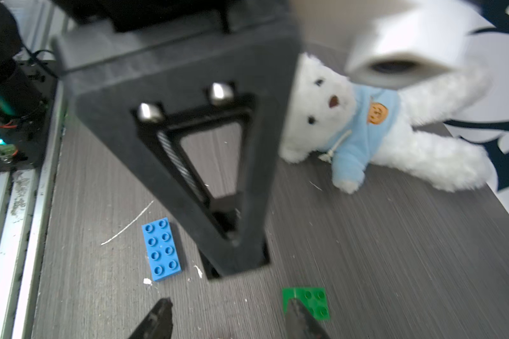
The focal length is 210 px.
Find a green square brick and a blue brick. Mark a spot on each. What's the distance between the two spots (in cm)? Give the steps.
Green square brick: at (313, 296), depth ≈ 24.9 cm
Blue brick: at (164, 263), depth ≈ 25.0 cm
Gap across the image ≈ 17.7 cm
Depth gap = 25.0 - 24.9 = 0.1 cm
Straight-line distance = √(gap across the image² + depth gap²) = √(17.7² + 0.1²) = 17.7 cm
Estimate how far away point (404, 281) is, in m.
0.29
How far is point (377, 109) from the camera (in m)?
0.30
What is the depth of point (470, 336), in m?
0.27
